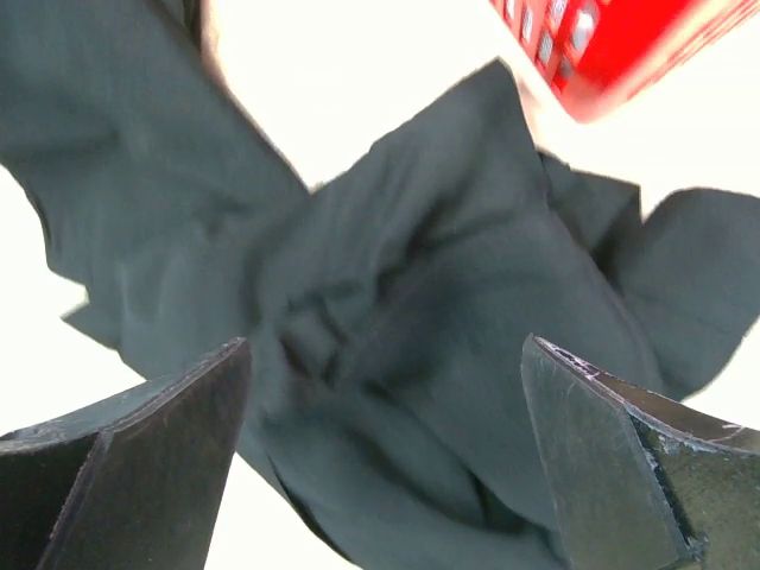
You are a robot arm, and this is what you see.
* **TCP to the red basket at pixel column 597, row 50 along tool axis (m):** 0.094
* **gripper tip distance to the garment at pixel column 386, row 293 (m):** 0.090
* **the red basket at pixel column 597, row 50 left/right of gripper:** right
